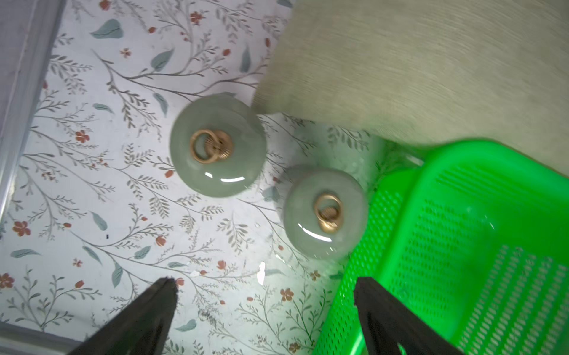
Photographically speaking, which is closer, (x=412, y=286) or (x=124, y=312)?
(x=124, y=312)

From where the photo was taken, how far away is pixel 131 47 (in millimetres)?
223

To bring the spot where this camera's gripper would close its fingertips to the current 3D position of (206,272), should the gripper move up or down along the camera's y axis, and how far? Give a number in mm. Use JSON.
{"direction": "down", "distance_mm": 69}

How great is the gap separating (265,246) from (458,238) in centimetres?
27.9

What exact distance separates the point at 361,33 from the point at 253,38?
0.141 metres

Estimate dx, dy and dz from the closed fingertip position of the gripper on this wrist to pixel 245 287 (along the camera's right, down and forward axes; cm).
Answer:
(-3.5, 9.1, 17.3)

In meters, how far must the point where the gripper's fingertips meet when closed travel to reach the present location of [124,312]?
0.058

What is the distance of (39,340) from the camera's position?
0.244 metres

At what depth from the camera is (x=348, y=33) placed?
144 millimetres

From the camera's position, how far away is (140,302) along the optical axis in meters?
0.075

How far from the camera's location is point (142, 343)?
0.073 m

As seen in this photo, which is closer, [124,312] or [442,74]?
[124,312]

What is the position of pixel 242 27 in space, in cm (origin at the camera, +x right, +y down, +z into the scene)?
(-3.4, -16.4, 23.4)

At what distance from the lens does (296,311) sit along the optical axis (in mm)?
280

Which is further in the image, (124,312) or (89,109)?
(89,109)

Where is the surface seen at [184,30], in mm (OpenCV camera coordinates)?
(-99, -156, 227)

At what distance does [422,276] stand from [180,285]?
0.336 m

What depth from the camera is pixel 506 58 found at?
13.2cm

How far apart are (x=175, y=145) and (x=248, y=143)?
0.056 meters

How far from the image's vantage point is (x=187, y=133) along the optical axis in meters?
0.153

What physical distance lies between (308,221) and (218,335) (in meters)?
0.224

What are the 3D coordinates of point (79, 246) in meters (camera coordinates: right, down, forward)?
(-0.231, 0.081, 0.240)

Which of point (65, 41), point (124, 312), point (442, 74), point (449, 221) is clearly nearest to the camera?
point (124, 312)

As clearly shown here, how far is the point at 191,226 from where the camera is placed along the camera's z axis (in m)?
0.251

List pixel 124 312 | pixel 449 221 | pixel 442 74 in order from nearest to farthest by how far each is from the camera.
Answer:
1. pixel 124 312
2. pixel 442 74
3. pixel 449 221

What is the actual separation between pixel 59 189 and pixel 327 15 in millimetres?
327

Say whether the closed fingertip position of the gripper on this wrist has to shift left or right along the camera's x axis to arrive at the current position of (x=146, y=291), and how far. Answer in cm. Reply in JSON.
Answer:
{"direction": "left", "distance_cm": 5.0}
